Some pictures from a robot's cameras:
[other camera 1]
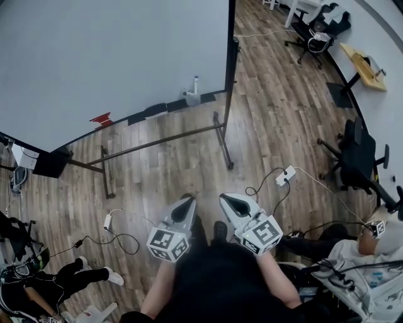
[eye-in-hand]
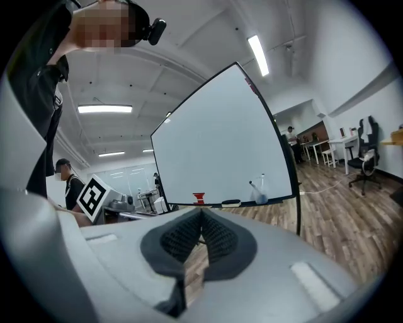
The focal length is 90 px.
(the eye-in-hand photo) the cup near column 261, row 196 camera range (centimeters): 43
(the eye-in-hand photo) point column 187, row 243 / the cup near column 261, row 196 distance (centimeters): 49
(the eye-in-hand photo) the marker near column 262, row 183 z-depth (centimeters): 44
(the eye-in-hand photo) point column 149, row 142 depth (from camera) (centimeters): 522
